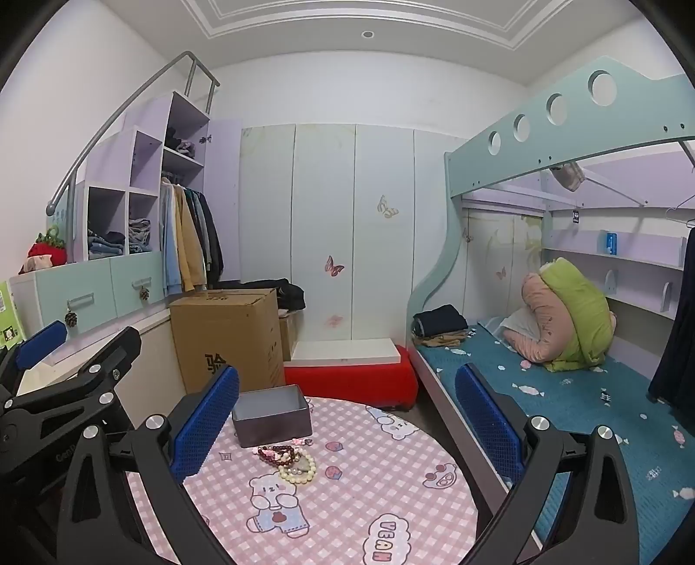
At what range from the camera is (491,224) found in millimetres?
1710

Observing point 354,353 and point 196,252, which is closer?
point 196,252

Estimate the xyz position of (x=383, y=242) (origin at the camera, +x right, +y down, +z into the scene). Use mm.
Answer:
(224, -315, 1717)

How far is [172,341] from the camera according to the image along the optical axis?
40.76 inches

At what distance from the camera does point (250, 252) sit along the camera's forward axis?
5.519 ft

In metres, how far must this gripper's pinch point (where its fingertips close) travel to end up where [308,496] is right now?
0.33

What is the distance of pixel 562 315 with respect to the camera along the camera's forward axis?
108.5 cm

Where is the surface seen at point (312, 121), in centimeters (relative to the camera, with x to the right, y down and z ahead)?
(-24.7, -115.2, 155.2)

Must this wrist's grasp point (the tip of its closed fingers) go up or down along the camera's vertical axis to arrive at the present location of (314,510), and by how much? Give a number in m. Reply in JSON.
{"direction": "down", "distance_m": 0.275}

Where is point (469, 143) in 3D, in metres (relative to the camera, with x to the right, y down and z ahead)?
(0.684, -0.838, 1.248)

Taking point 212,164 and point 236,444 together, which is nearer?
point 236,444

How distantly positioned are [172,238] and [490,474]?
63.51 inches

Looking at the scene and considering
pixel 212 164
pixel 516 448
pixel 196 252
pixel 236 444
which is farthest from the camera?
pixel 212 164

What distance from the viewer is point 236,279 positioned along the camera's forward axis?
1.65 meters

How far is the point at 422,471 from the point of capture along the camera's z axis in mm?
356

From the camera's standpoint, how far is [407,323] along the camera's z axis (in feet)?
5.92

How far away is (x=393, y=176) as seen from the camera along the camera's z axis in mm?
1639

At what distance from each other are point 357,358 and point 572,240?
1.76 m

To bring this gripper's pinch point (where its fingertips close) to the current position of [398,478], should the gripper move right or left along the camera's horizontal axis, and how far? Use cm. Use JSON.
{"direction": "right", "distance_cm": 7.9}

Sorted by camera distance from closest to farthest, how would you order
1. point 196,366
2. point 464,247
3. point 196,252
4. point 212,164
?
point 196,366, point 196,252, point 212,164, point 464,247

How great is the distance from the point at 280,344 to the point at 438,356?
866 mm

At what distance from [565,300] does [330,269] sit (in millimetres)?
1452

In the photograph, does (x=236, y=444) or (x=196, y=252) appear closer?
(x=236, y=444)

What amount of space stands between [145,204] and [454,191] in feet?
5.97

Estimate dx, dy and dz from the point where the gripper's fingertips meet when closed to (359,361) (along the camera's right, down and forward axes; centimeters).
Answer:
(6.0, 37.1, 139.0)

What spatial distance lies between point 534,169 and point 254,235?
1606 mm

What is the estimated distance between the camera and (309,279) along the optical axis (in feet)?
5.70
